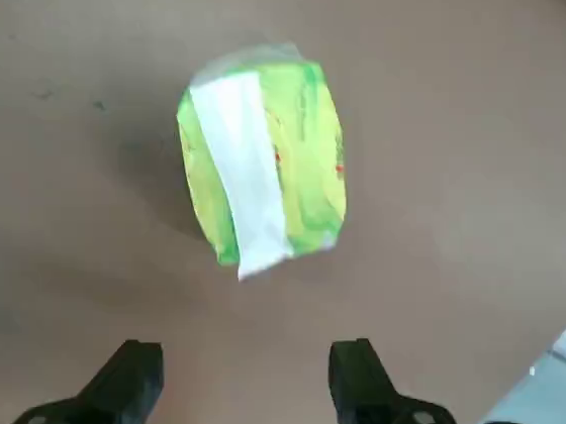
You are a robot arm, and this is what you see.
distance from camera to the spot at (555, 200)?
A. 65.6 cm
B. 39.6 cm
B
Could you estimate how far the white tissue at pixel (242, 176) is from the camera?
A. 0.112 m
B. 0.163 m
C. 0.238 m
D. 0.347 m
C
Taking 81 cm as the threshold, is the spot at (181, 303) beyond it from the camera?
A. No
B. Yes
A
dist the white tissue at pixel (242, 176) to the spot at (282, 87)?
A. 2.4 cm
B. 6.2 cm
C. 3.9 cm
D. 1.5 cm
B
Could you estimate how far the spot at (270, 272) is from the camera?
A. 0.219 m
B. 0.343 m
B
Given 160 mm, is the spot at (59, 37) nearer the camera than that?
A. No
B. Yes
A
